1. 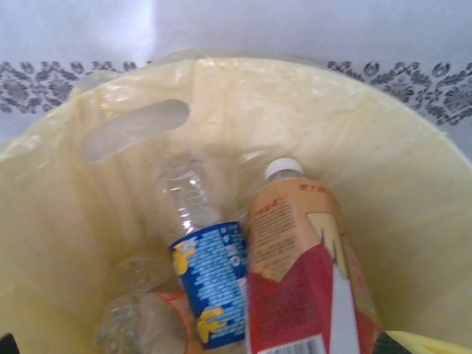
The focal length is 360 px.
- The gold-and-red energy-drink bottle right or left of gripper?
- Right
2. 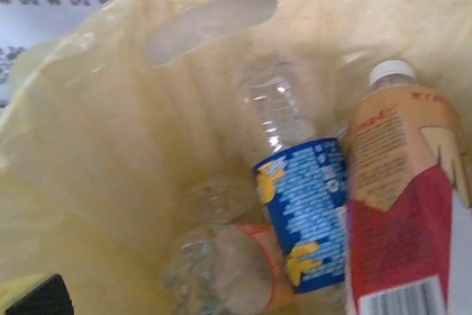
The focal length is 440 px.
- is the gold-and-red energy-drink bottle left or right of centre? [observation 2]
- Right
